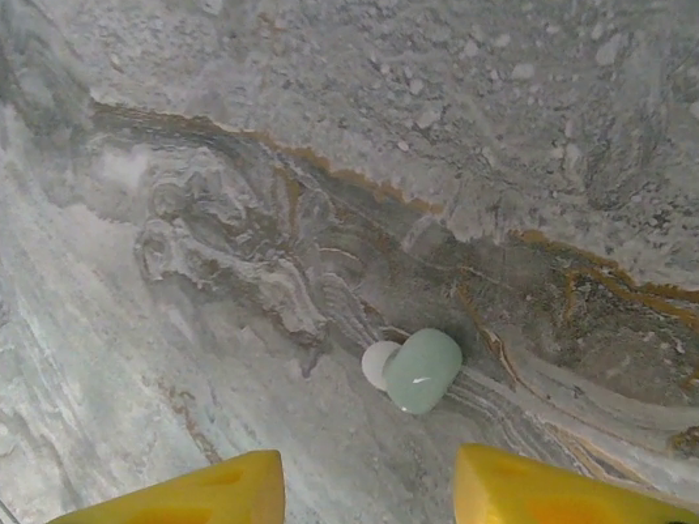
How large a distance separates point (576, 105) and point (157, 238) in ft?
0.52

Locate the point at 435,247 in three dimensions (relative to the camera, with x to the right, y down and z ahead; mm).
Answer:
(20, -3, 121)

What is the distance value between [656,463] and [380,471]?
0.07 metres

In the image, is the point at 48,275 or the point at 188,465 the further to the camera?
the point at 48,275

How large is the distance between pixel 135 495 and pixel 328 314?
0.268 feet

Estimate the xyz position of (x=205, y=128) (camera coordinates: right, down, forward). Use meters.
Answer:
(-0.046, -0.043, 0.167)

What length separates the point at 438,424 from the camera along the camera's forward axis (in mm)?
130

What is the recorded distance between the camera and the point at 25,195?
0.28 m

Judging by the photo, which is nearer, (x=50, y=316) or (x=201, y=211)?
(x=201, y=211)

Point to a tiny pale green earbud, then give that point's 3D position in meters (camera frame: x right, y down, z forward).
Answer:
(421, 371), at (0.016, 0.025, 0.114)

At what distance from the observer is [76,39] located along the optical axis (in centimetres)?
20.9

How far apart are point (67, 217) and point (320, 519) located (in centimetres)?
18.4

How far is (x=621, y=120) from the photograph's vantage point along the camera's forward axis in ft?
0.30

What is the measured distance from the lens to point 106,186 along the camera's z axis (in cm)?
21.7

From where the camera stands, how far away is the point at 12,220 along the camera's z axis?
11.68 inches

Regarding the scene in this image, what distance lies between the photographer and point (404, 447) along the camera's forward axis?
13.9 cm

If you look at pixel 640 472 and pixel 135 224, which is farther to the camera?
pixel 135 224

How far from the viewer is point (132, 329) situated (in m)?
0.23
